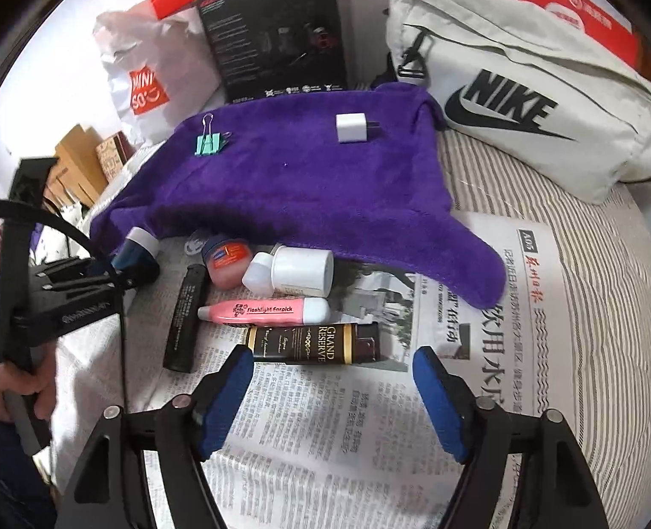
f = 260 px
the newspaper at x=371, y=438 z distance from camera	11 centimetres.
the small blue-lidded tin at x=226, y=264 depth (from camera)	17 centimetres.
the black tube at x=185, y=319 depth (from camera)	16 centimetres.
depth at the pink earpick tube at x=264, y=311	15 centimetres.
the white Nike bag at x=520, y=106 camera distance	16 centimetres.
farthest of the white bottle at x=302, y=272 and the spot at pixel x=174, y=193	The spot at pixel x=174, y=193.
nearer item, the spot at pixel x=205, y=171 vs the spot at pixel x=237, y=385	The spot at pixel x=237, y=385.
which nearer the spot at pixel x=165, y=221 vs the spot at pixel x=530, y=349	The spot at pixel x=530, y=349.
